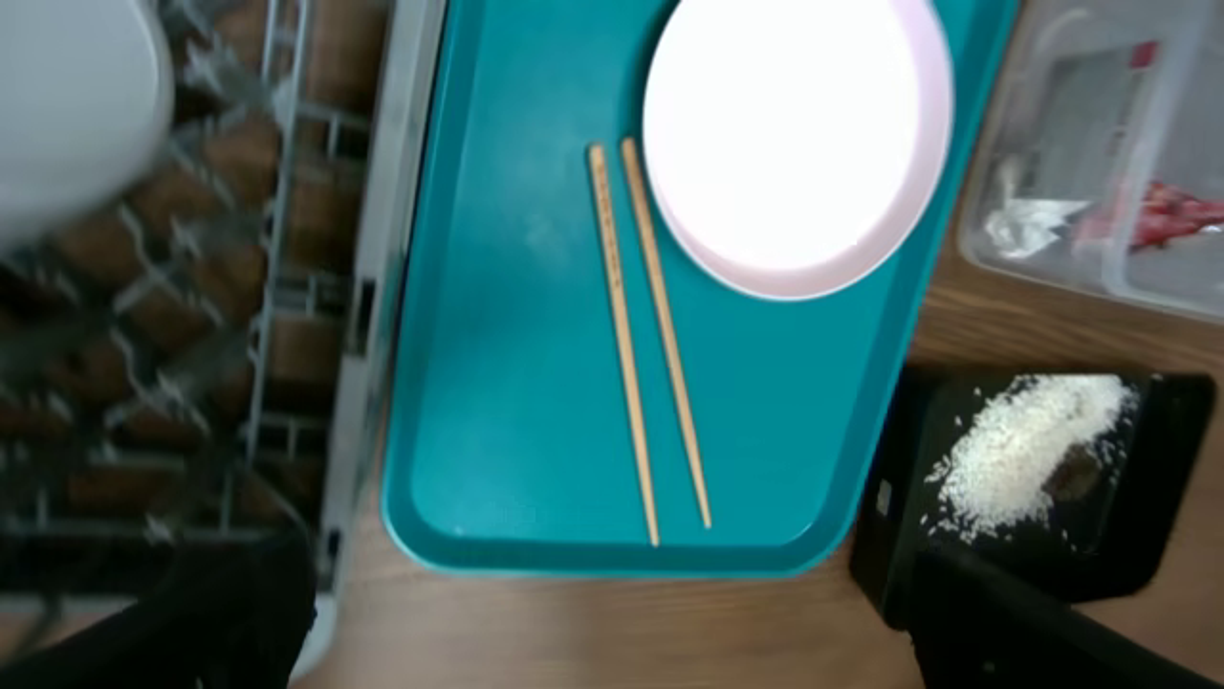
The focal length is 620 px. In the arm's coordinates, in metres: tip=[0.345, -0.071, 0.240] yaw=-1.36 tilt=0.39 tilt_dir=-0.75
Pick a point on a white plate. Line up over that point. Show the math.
White plate: pixel (796, 117)
Going straight down, the gripper lands at: (460, 305)
Offset right in the picture ≈ 0.182 m
Offset up in the picture ≈ 0.098 m
Picture right, in the arm's axes = (cos(yaw), sin(yaw)) = (cos(-1.36), sin(-1.36)) = (0.209, -0.978)
Picture up, in the arm's axes = (-sin(yaw), cos(yaw)) = (0.978, 0.209)
Move = offset right * picture right + offset up * picture up = 0.182 * (0.209, -0.978) + 0.098 * (0.978, 0.209) = (0.134, -0.158) m
Goal = tip + move = (0.345, -0.071) + (0.134, -0.158) = (0.479, -0.229) m
Distance to move = sqrt(0.134^2 + (-0.158)^2) = 0.207 m
Lined up before moving (within 0.02 m)? 0.207 >= 0.02, so no
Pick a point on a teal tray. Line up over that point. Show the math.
Teal tray: pixel (511, 498)
Going straight down, the gripper lands at: (460, 305)
Offset right in the picture ≈ 0.024 m
Offset up in the picture ≈ -0.113 m
Picture right, in the arm's axes = (cos(yaw), sin(yaw)) = (cos(-1.36), sin(-1.36)) = (0.209, -0.978)
Picture up, in the arm's axes = (-sin(yaw), cos(yaw)) = (0.978, 0.209)
Move = offset right * picture right + offset up * picture up = 0.024 * (0.209, -0.978) + (-0.113) * (0.978, 0.209) = (-0.105, -0.047) m
Goal = tip + move = (0.345, -0.071) + (-0.105, -0.047) = (0.240, -0.118) m
Distance to move = sqrt((-0.105)^2 + (-0.047)^2) = 0.115 m
Lined up before moving (within 0.02 m)? 0.115 >= 0.02, so no
